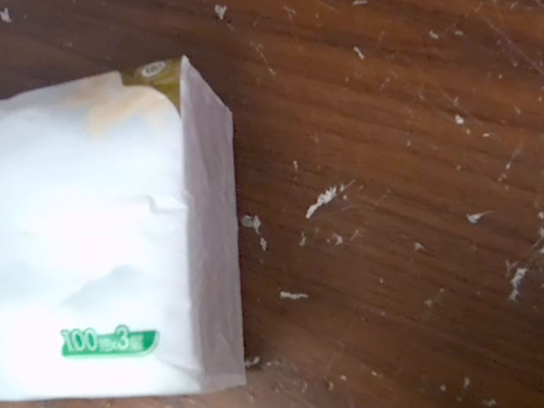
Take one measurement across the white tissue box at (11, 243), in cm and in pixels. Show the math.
Physical size ≈ 8.3 cm
Edge pixels: (4, 100), (20, 400)
Size in pixels = √((20 - 4)² + (400 - 100)²) = 300 px
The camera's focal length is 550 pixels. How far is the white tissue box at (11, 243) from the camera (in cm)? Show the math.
Depth = focal length × physical size / size in pixels = 550 × 8.3 / 300 = 15.2 cm
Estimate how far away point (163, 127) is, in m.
0.15
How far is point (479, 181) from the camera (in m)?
0.18
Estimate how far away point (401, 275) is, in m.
0.19
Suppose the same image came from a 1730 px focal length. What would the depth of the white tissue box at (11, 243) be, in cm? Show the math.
Depth = focal length × physical size / size in pixels = 1730 × 8.3 / 300 = 47.9 cm
